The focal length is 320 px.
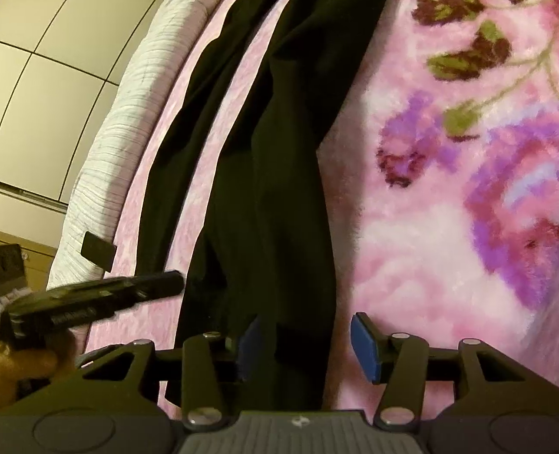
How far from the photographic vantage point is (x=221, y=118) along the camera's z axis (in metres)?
0.369

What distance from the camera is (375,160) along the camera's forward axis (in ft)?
0.548

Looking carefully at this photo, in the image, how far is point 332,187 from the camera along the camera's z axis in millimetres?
177

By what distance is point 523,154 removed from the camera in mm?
106

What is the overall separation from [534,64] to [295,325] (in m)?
0.175

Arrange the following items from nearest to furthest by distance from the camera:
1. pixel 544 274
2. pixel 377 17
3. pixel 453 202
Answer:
pixel 544 274, pixel 453 202, pixel 377 17

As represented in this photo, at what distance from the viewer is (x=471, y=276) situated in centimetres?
11.3

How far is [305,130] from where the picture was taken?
183 mm

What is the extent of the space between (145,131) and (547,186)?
82.8cm

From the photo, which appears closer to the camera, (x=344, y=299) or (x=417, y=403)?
(x=417, y=403)

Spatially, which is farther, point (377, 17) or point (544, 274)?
point (377, 17)

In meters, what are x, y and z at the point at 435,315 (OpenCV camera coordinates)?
(0.064, 0.036, 0.120)

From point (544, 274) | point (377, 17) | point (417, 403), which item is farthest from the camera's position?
point (377, 17)

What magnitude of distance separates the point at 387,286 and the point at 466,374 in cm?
7.8

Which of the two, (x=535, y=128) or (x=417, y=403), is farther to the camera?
(x=535, y=128)

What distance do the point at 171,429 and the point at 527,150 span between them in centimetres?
15.4

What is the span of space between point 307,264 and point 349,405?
0.241 feet

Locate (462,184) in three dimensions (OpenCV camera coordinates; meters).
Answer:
(0.080, -0.020, 0.126)

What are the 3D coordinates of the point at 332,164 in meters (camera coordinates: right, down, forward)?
(0.030, -0.037, 0.186)

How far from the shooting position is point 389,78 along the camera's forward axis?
17.6 centimetres

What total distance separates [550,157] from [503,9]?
9.7cm

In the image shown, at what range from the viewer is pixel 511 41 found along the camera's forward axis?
114 millimetres

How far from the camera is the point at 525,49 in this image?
107mm
